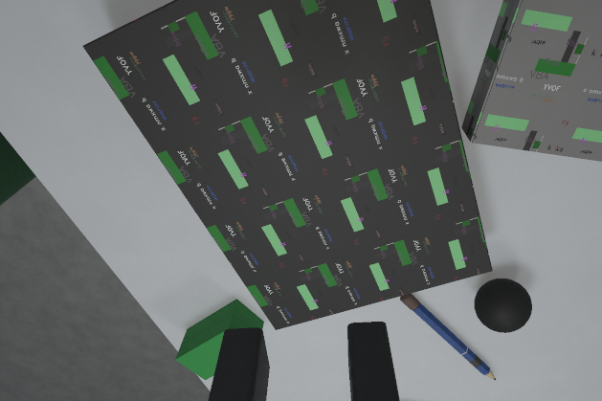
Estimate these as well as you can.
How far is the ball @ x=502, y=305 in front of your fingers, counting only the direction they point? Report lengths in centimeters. Approx. 13.2 cm.
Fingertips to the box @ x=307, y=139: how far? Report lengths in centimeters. The gap is 13.7 cm.
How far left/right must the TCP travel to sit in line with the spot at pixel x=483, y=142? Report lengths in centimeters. Approximately 10.4 cm to the right.
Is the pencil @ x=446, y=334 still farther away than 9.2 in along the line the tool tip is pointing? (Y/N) N
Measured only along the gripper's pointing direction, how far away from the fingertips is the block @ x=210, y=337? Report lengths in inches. Roughly 5.8 in ahead of the tips.
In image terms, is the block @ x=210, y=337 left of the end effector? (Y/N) Y
